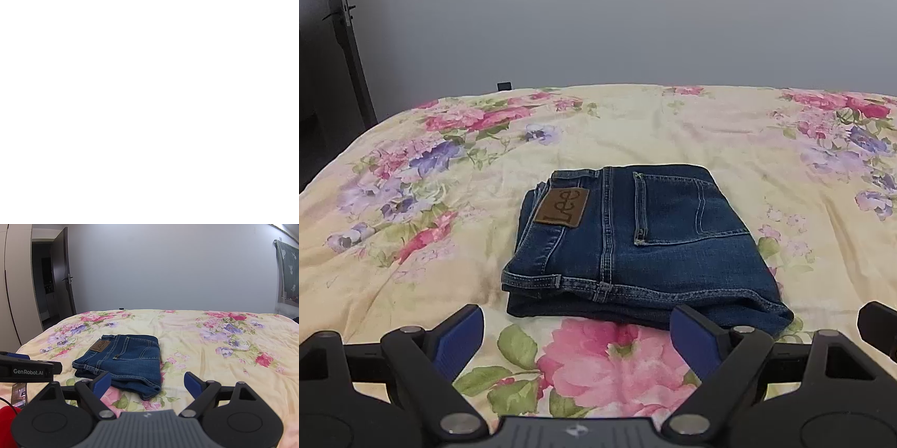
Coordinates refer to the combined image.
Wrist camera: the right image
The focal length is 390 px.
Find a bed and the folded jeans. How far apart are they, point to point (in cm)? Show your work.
Bed: pixel (678, 120), depth ≈ 73.0 cm
Folded jeans: pixel (642, 245), depth ≈ 39.7 cm
Gap in the image plane ≈ 25.7 cm
Depth gap = 73.0 - 39.7 = 33.3 cm
Straight-line distance = sqrt(gap in the image plane^2 + depth gap^2) = sqrt(25.7^2 + 33.3^2) = 42.1 cm
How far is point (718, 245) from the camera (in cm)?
38.5
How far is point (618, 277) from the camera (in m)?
0.35
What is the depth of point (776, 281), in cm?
37.4
